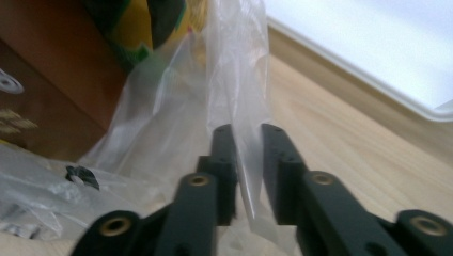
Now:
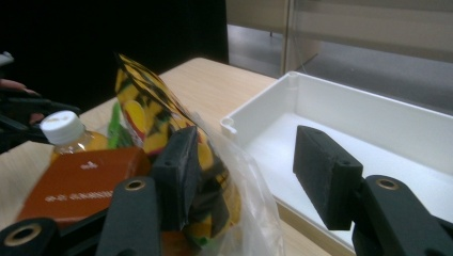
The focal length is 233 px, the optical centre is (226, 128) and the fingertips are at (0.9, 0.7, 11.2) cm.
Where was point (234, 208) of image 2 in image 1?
[197, 4]
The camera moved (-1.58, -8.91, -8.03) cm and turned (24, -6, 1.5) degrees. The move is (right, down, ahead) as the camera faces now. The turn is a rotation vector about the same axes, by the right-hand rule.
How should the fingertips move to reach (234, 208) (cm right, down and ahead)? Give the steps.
Match in image 1: (197, 4)
Lens distortion: small
Without the rotation = (197, 4) rotated by (-24, 6, -1.5) degrees = (222, 113)
Shift in y = 113 − 208 = -95 px
Pixels from centre = 113 − 128 = -15 px
Depth = (focal length × move down − pixels from centre × move ahead) / shift = (233 × (-8.91) − (-15) × (-8.03)) / (-95) = (-2076.03 − 120.45) / (-95) = -2196.48 / (-95) = 23.1 cm
Right of the camera = (x − centre x) × depth / focal length = (234 − 226) × 23.1 / 233 = 0.8 cm
Down from the camera = (y − centre y) × depth / focal length = (208 − 128) × 23.1 / 233 = 7.9 cm
From the fingertips = (right, down, depth) − fingertips = (0.8, 7.9, 23.1) − (0.9, 0.7, 11.2) = (-0.1, 7.2, 11.9) cm
Would the fingertips close on that exact spot? no
